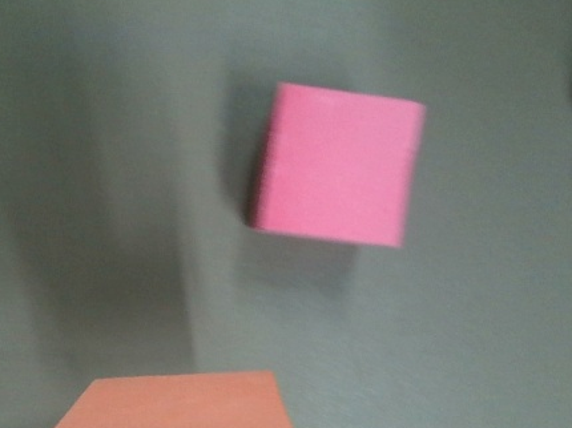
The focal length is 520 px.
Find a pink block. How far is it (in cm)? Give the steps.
Pixel: (341, 149)
Edge pixels: (325, 238), (351, 92)
Apparent size = sqrt((351 - 325)^2 + (238 - 92)^2) = 148 px
True size ≈ 6.0 cm
Depth = focal length * true size / apparent size = 520 * 6.0 / 148 = 21.1 cm
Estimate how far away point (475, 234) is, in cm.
27.7
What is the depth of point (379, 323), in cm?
28.1
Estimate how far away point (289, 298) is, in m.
0.278
